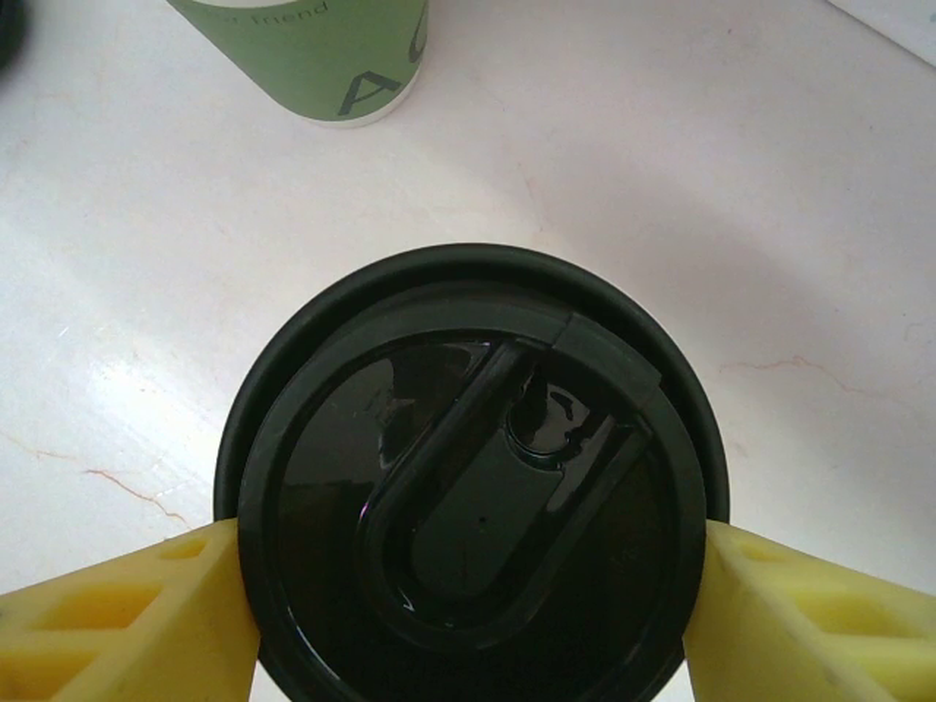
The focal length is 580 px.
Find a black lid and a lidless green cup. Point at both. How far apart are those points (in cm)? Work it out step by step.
Black lid: at (465, 474), depth: about 8.5 cm
Lidless green cup: at (340, 62), depth: about 15.6 cm
Difference in the image plane: about 10.3 cm
Depth difference = 15.6 - 8.5 = 7.1 cm
Distance = sqrt(difference in the image plane^2 + depth difference^2) = sqrt(10.3^2 + 7.1^2) = 12.5 cm
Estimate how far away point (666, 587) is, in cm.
8.4
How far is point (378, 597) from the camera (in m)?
0.083
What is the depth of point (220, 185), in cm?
21.5
